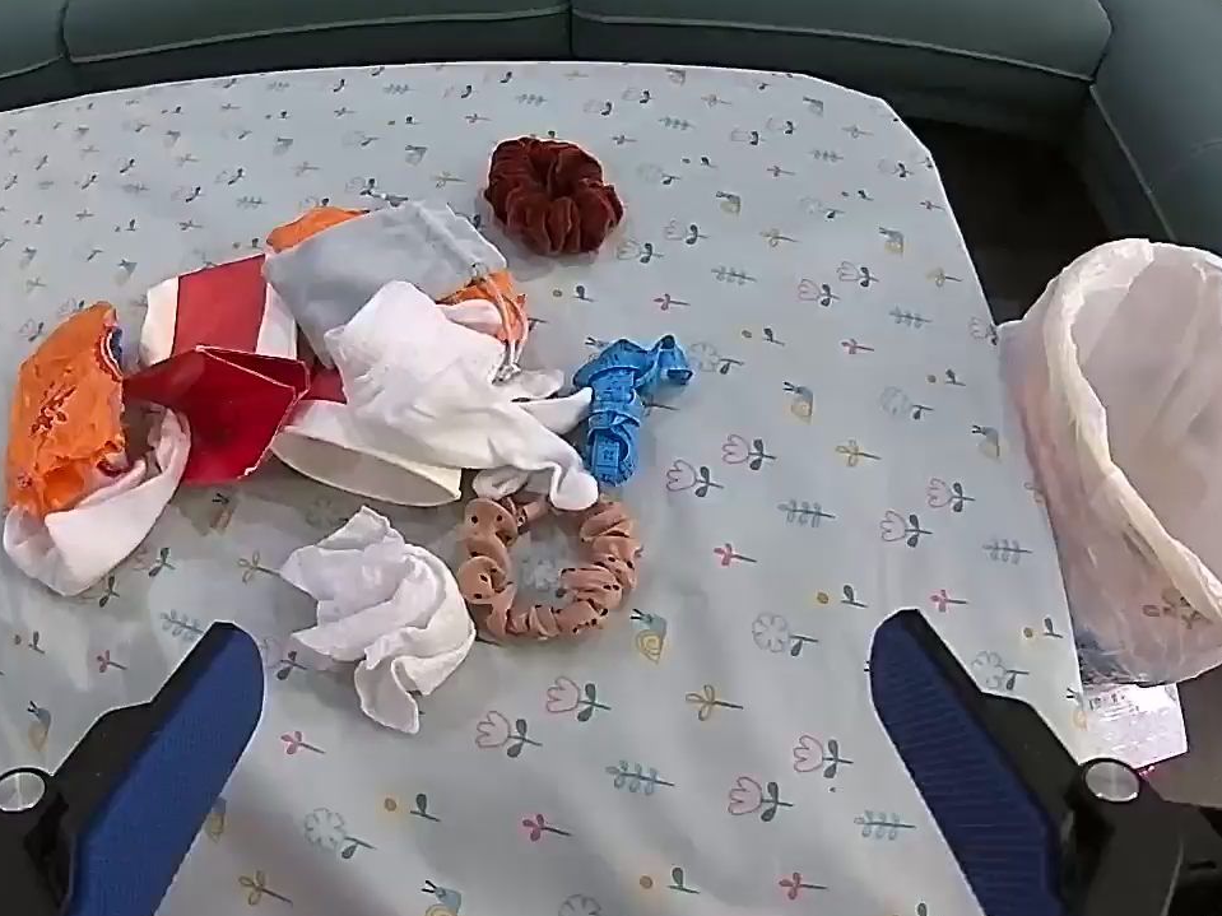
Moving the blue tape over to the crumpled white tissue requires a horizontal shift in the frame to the left.
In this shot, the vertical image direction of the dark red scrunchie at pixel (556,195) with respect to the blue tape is up.
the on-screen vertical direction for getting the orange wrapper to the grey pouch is up
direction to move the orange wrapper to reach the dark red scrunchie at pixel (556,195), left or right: right
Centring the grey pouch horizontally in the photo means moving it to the right.
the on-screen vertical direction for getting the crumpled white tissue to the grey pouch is up
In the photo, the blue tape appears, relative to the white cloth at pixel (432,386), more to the right.
